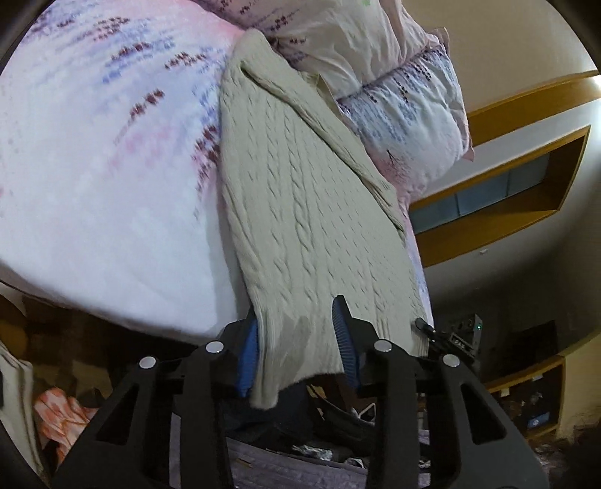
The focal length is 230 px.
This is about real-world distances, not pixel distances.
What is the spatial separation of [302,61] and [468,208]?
6.103ft

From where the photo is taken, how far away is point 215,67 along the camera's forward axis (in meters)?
0.17

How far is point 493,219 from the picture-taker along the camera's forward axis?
1.39 meters

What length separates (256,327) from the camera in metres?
0.10

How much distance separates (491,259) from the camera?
5.750 feet

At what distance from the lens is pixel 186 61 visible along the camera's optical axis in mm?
140

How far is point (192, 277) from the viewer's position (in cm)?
10.1

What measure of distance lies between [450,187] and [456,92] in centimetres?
54.3

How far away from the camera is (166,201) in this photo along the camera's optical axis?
10.1 centimetres

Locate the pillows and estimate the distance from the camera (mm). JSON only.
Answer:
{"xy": [406, 113], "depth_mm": 456}

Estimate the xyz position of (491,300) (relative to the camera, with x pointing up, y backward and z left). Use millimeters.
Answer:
(-885, -2641, -3013)

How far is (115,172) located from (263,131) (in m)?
0.14

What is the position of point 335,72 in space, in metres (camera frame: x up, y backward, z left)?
(0.329, -0.353, -0.069)

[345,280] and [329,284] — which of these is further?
[345,280]

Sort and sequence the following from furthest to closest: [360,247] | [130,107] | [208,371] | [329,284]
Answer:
1. [360,247]
2. [329,284]
3. [130,107]
4. [208,371]

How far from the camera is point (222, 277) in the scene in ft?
0.38

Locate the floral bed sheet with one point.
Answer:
(94, 169)

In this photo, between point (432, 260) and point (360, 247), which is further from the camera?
point (432, 260)

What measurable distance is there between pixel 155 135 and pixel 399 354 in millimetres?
160
